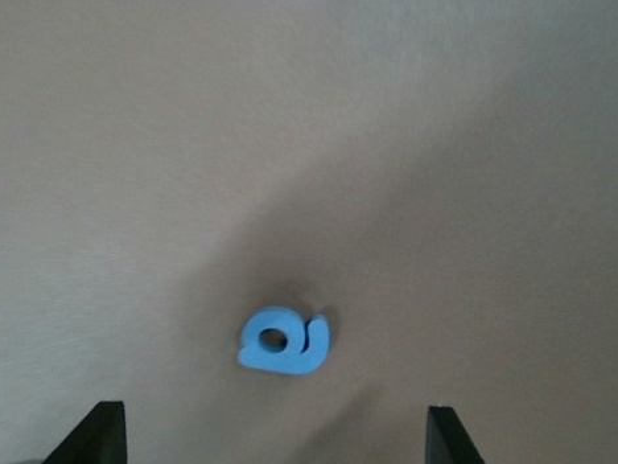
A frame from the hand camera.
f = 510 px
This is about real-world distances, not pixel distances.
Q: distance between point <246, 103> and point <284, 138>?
0.7 inches.
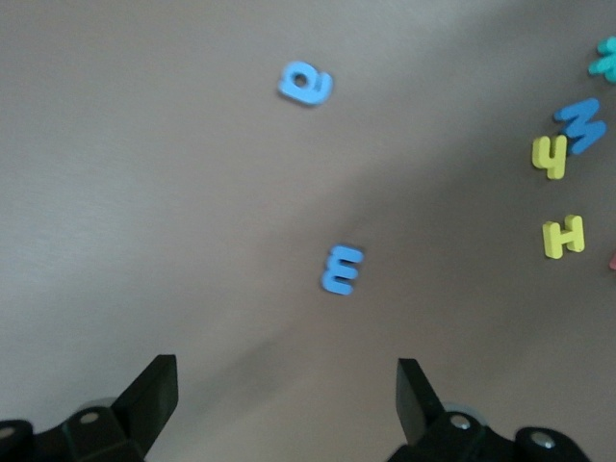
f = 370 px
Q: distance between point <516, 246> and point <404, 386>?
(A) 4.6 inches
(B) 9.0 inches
B
